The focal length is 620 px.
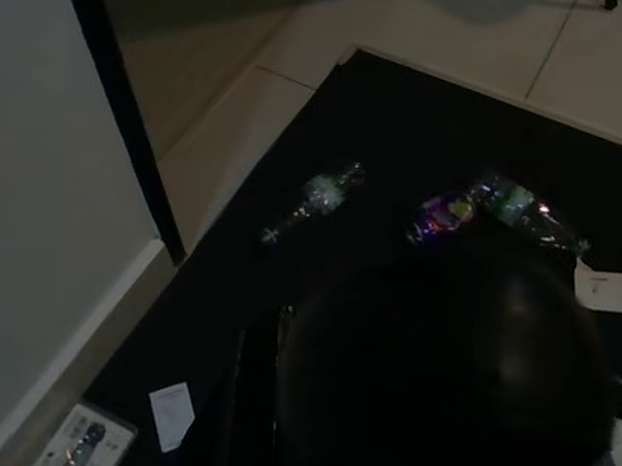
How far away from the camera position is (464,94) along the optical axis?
3.466 feet

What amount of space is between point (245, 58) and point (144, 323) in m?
0.547

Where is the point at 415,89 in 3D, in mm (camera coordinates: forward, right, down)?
(1063, 181, -246)

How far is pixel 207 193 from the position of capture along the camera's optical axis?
952mm

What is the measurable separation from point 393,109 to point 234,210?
327 mm

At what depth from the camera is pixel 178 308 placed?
32.88 inches

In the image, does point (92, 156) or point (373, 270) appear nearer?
point (373, 270)

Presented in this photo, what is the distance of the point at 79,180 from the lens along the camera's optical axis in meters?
0.606

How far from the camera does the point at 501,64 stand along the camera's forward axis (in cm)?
111.8

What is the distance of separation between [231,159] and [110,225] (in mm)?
335

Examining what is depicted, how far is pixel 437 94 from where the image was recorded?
41.61 inches

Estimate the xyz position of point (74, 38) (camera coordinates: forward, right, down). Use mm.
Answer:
(516, -199, -164)

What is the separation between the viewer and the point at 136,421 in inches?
29.60

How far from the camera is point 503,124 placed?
101.1 cm

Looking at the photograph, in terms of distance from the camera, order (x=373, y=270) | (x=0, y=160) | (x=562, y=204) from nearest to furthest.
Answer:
(x=373, y=270) → (x=0, y=160) → (x=562, y=204)

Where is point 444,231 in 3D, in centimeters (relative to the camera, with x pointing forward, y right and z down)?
(84.3, 18.3, -0.1)

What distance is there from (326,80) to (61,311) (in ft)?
2.033

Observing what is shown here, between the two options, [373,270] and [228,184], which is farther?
[228,184]

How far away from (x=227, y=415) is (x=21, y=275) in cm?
58.5

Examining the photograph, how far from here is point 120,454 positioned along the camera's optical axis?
28.42 inches

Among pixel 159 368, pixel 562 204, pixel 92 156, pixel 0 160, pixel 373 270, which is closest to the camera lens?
pixel 373 270

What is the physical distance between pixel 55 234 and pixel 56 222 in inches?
0.60
